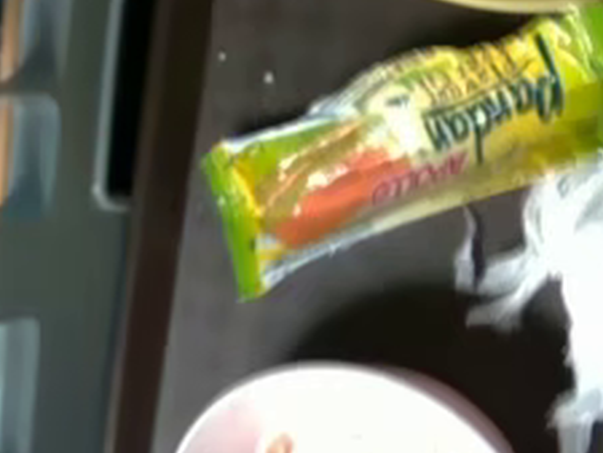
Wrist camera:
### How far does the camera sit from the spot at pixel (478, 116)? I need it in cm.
25.1 cm

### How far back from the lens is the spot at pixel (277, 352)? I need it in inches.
11.9 in

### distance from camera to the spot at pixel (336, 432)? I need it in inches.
11.2 in

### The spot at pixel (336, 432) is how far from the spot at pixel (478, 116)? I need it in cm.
11.0 cm

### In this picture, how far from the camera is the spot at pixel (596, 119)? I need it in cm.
23.5 cm

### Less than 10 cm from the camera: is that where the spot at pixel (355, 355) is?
no

